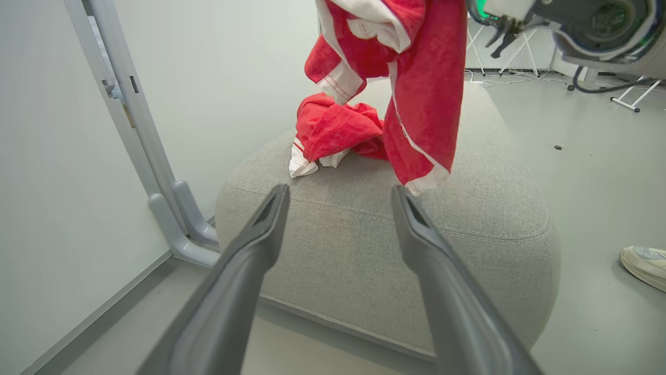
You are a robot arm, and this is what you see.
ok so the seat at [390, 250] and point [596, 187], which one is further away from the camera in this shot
point [596, 187]
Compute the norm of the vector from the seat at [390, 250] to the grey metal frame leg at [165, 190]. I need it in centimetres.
about 54.8 cm
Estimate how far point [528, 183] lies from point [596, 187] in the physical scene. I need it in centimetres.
about 85.6 cm
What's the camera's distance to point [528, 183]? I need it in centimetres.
about 34.4 cm
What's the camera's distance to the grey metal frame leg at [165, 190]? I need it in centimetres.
about 59.7 cm
